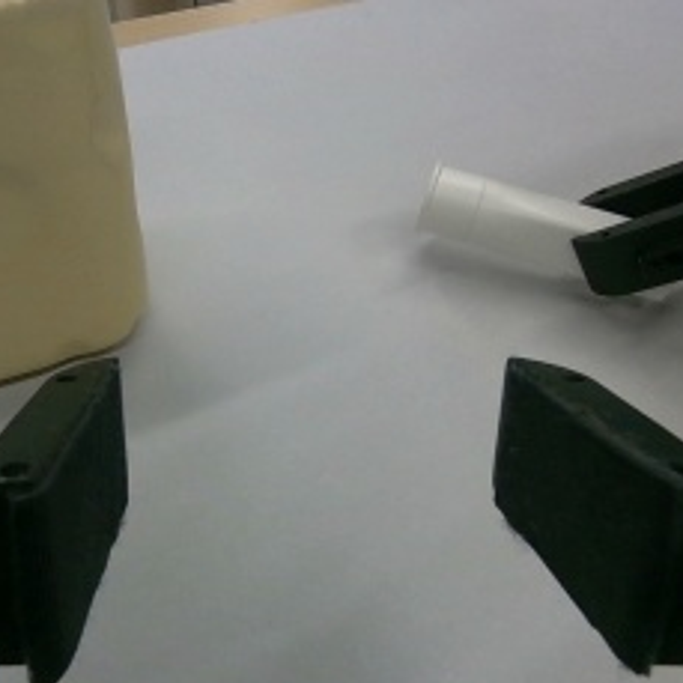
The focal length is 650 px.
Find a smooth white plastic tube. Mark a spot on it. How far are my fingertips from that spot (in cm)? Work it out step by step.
Where the fingertips would meet: at (313, 401), depth ≈ 11.4 cm
Smooth white plastic tube: at (520, 225), depth ≈ 22.6 cm
Ahead = object depth − fingertip depth = 22.6 − 11.4 = 11.2 cm
Right of the fingertips ≈ 8.2 cm
Down from the fingertips ≈ -5.4 cm
Total distance = √(ahead² + right² + down²) = √(11.2² + 8.2² + (-5.4)²) = 14.9 cm
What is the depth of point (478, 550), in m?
0.17
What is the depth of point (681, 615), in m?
0.07
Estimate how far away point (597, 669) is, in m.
0.15
